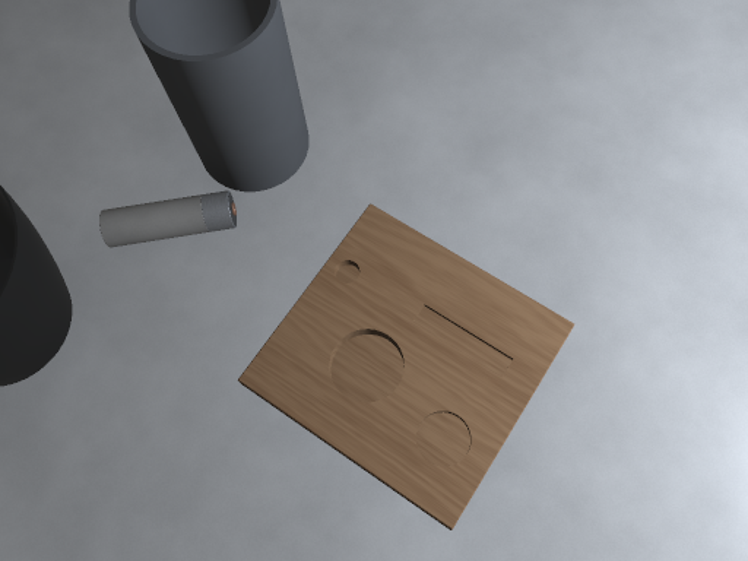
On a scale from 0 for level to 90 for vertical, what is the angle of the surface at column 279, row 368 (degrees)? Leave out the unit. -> 0
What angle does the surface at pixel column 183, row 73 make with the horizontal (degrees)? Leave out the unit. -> 90
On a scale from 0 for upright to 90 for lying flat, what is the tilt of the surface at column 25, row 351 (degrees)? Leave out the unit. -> 11
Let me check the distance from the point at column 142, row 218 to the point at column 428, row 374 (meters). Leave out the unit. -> 0.173
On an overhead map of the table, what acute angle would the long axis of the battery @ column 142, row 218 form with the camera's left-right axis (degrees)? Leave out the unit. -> 9
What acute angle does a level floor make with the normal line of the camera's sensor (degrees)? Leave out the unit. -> 69
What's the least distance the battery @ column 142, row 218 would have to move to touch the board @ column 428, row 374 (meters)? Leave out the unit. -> 0.055
